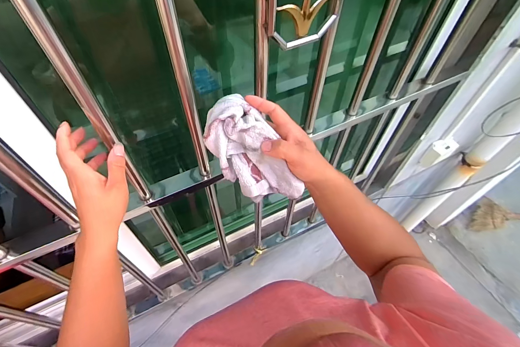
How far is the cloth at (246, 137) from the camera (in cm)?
36.3
